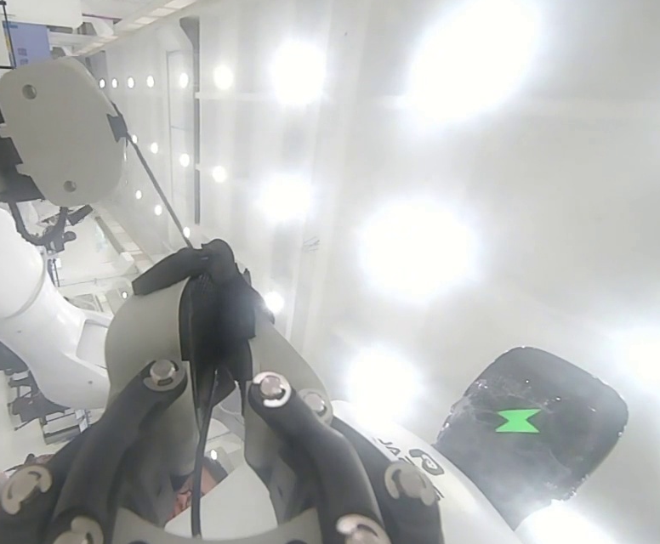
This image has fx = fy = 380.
> distance from camera to pixel (x=297, y=253)?
552 cm
> Say which is nearer to the lens: pixel (x=346, y=254) or pixel (x=651, y=353).
Pixel (x=651, y=353)
> what depth is pixel (x=76, y=37) at
555 cm
> Which is further into the scene, pixel (x=476, y=307) or pixel (x=354, y=462)?
Pixel (x=476, y=307)
> distance from camera to pixel (x=212, y=145)?
589 cm
